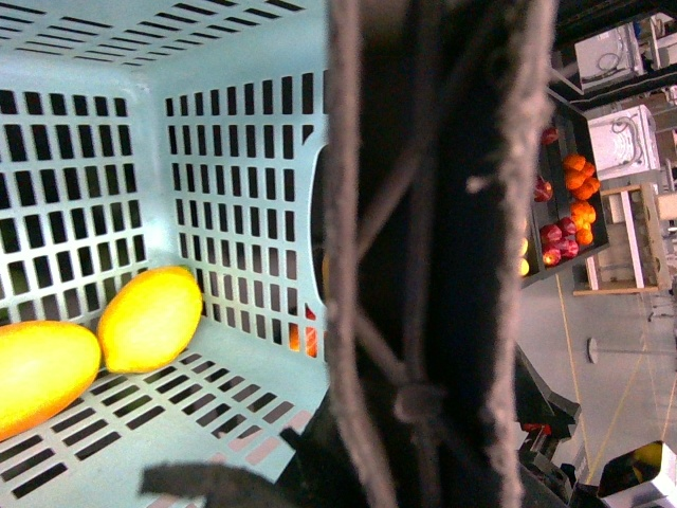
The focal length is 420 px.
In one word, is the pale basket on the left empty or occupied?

Occupied

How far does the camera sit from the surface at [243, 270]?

30.7 centimetres

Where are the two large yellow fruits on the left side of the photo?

They are inside a pale basket with slotted sides.

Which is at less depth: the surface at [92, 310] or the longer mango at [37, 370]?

the longer mango at [37, 370]

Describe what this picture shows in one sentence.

A tilted wrist-camera view shows yellow fruits in a pale slotted basket, a dark blurry object close to the lens, and red and orange fruits in a dark crate in the background.

